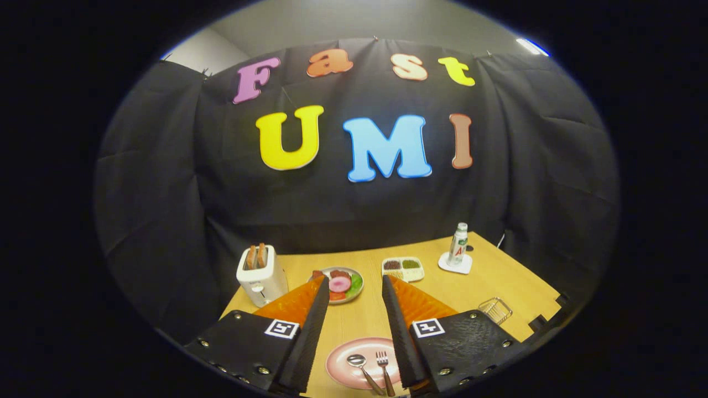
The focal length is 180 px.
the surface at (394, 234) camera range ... 33.8 in
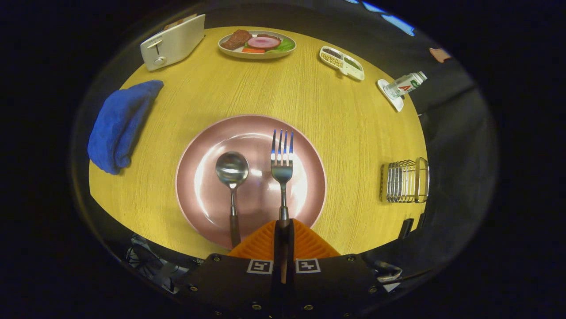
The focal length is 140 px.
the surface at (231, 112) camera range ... 8.5 in
